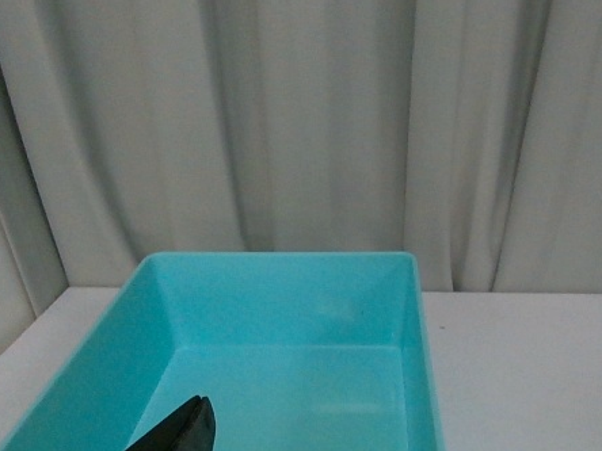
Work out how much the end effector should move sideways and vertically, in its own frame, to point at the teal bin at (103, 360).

20.6 cm to the left / 17.5 cm down

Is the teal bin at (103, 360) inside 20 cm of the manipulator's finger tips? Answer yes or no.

No

